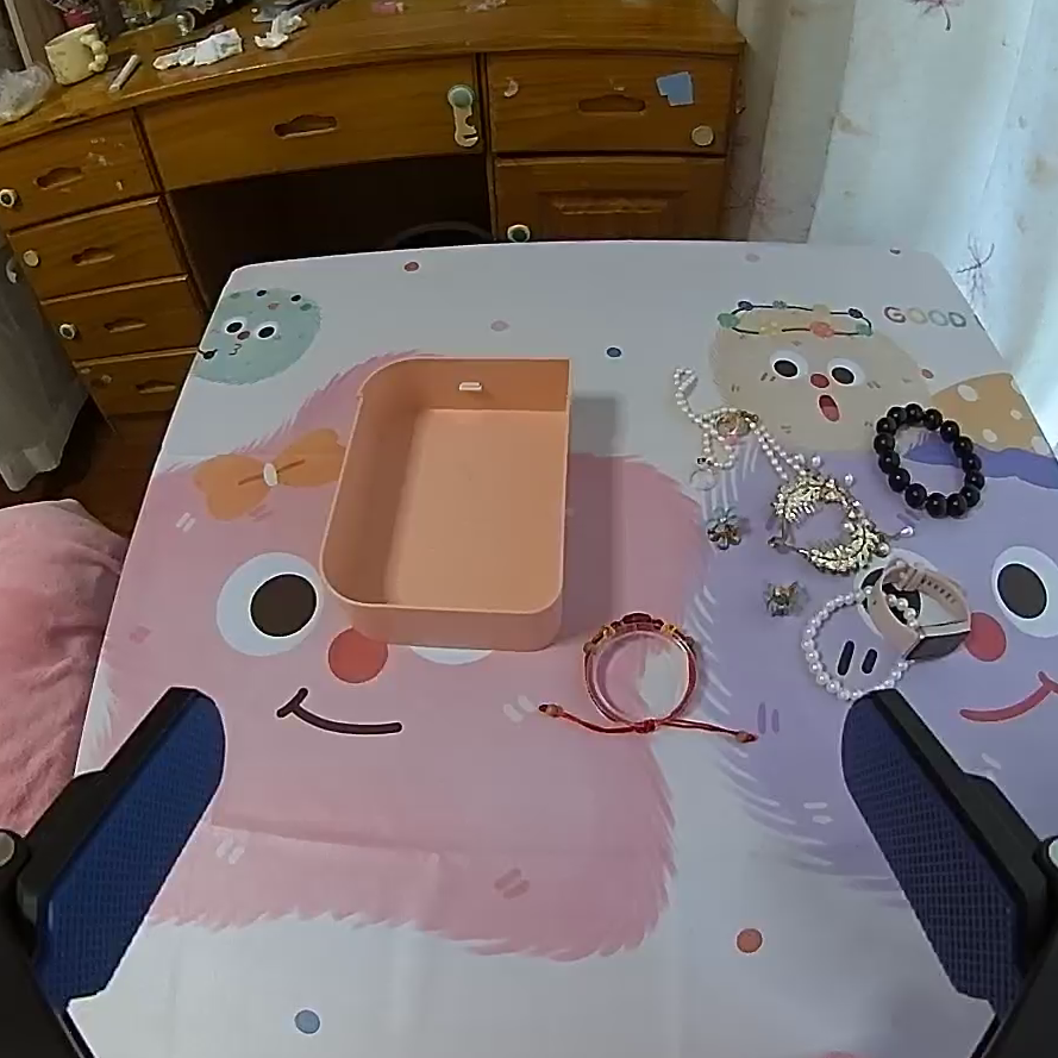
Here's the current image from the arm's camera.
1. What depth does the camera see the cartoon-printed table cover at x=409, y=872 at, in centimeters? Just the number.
31.8
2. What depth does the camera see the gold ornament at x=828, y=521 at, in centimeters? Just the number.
42.8
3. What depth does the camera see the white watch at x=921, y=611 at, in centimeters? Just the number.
38.7
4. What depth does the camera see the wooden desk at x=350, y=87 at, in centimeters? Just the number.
84.1
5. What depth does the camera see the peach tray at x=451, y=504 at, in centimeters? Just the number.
44.8
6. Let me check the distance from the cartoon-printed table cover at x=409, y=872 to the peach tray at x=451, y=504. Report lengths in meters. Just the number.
0.220
